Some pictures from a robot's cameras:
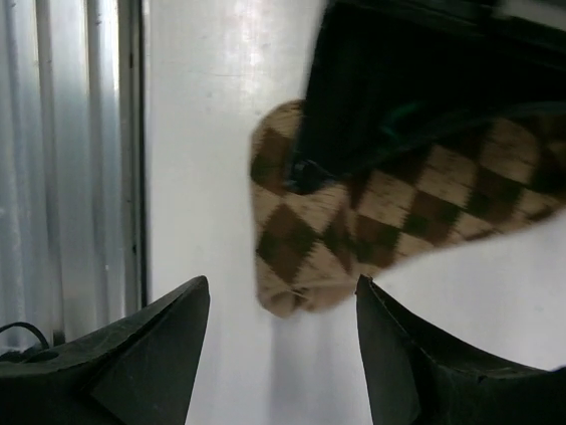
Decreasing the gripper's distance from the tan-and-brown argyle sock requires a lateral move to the right.
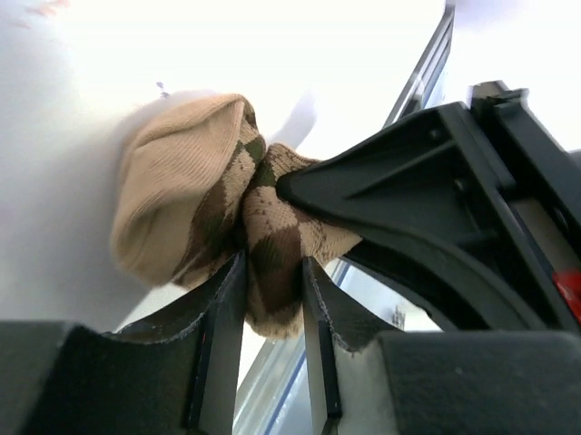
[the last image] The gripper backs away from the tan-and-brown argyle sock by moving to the right.
